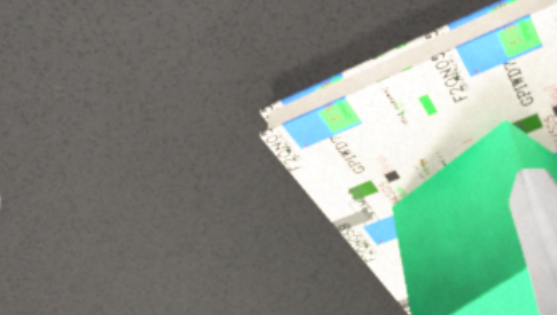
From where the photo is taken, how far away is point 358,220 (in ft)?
0.80

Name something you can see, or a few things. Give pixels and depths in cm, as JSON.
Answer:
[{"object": "block", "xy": [483, 253], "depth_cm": 19.7}]

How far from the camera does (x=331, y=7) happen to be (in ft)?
0.65

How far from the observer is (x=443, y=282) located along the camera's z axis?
0.20 metres

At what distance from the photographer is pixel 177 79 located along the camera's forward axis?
21.5cm

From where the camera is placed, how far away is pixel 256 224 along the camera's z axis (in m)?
0.26

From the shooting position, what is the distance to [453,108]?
0.688 feet
